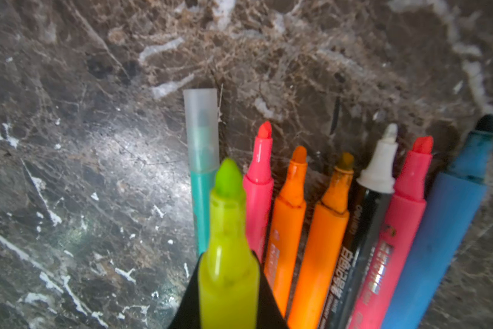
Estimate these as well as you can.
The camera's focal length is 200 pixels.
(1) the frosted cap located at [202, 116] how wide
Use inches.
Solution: 0.6 inches.
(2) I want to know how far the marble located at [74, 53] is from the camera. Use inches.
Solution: 4.0 inches.
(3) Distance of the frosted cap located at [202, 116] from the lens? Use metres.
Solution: 0.090 metres.
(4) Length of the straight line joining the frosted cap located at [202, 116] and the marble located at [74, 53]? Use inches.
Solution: 2.9 inches.
